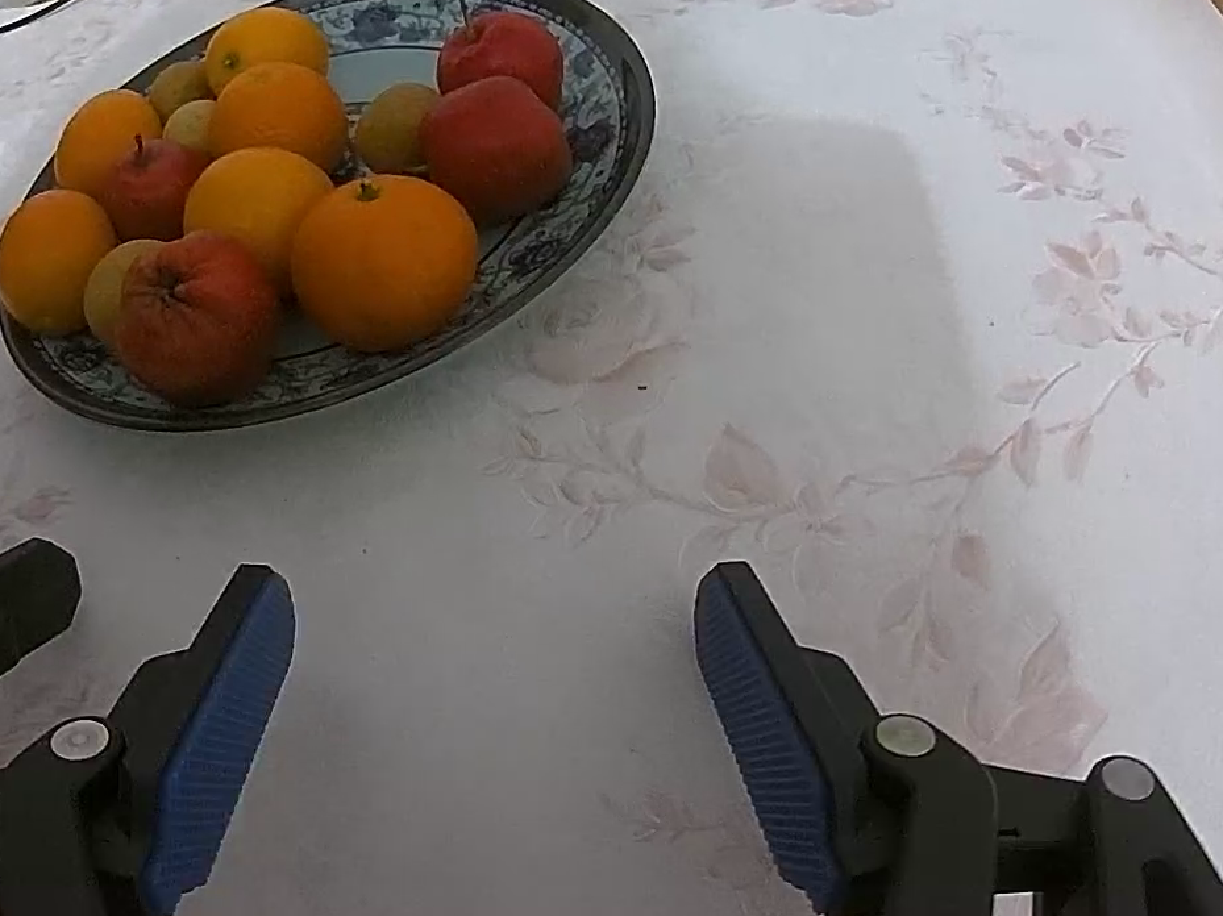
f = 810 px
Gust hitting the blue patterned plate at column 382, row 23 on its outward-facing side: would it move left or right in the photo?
Right
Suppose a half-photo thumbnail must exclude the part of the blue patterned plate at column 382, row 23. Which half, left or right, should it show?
Right
